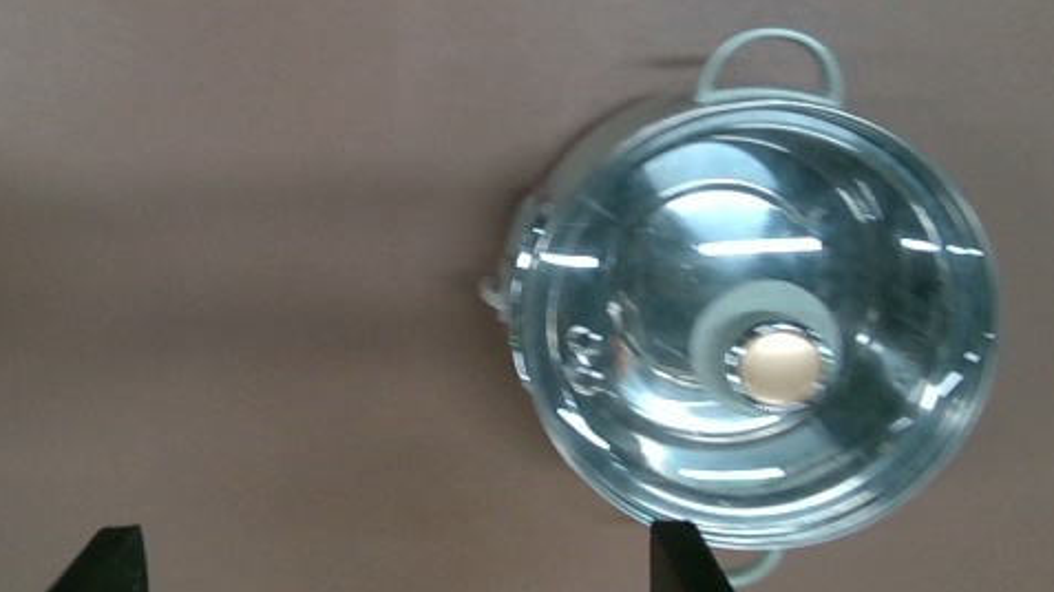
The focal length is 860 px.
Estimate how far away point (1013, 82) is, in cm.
53.5
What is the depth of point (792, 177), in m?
0.513
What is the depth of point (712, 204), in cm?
53.7
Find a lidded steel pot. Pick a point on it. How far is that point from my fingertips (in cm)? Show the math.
Where the fingertips would meet: at (400, 537), depth ≈ 16.4 cm
Lidded steel pot: at (761, 358), depth ≈ 39.8 cm
Ahead = object depth − fingertip depth = 39.8 − 16.4 = 23.4 cm
Right of the fingertips ≈ 15.3 cm
Down from the fingertips ≈ 0.2 cm
Straight-line distance = √(ahead² + right² + down²) = √(23.4² + 15.3² + 0.2²) = 28.0 cm
